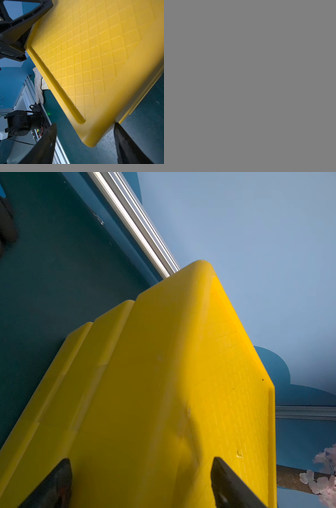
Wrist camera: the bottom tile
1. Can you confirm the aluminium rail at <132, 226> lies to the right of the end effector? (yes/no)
No.
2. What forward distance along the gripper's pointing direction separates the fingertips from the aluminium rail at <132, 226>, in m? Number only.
0.338
